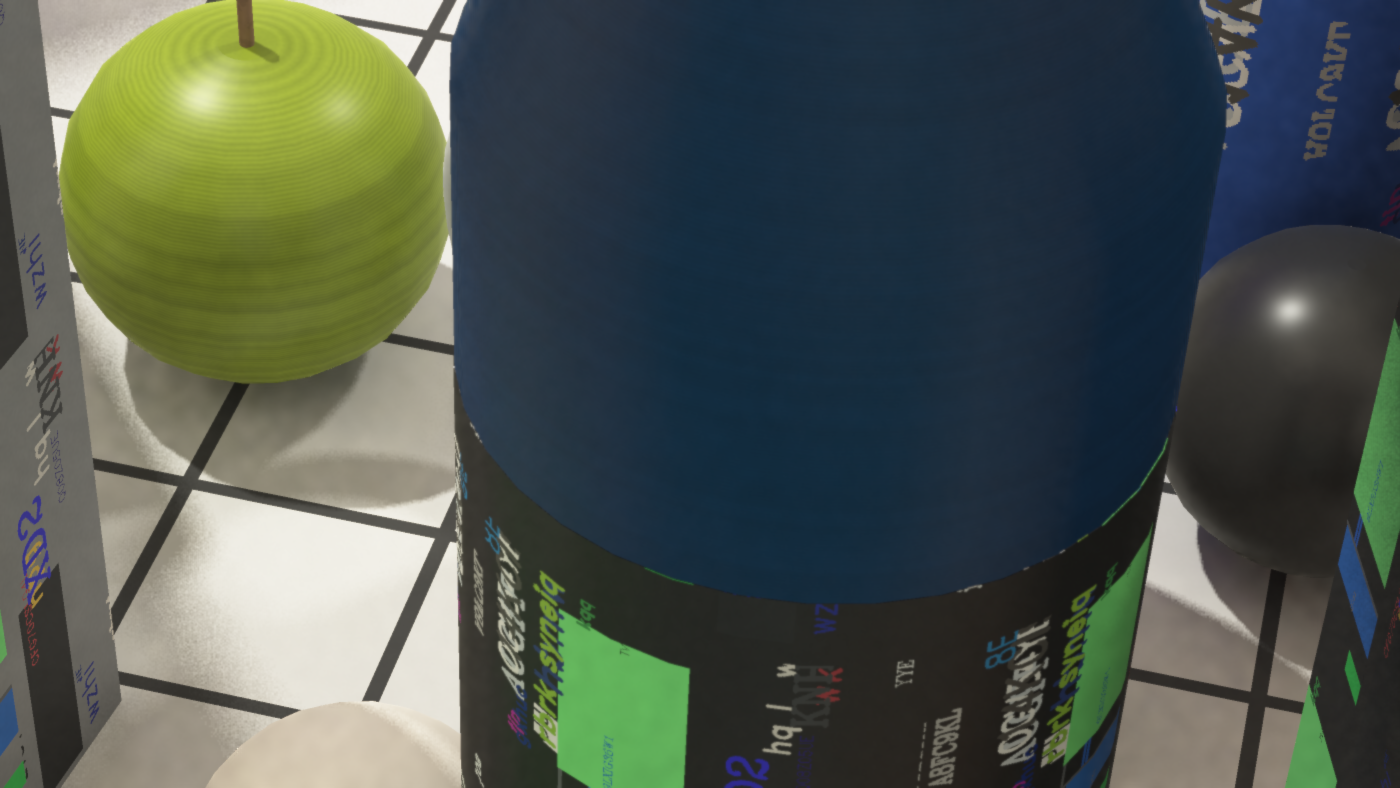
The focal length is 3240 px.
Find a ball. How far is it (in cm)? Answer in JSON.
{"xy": [1284, 391], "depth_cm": 49.6}
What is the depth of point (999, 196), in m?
0.288
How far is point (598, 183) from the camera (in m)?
0.292
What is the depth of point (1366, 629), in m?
0.392
